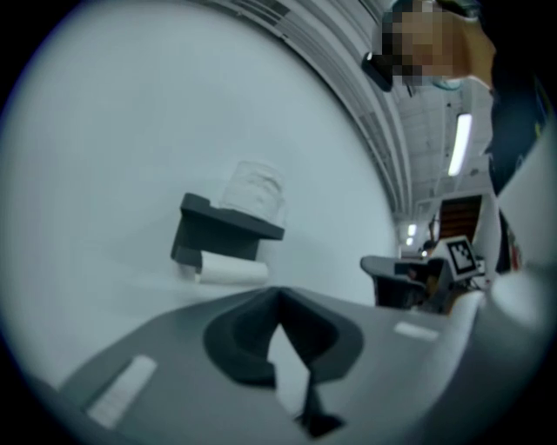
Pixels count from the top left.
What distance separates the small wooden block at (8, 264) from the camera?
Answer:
I can't tell, because I don't see any small wooden block.
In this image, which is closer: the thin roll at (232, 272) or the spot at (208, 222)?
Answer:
the thin roll at (232, 272)
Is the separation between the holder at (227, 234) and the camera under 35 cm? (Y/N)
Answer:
Y
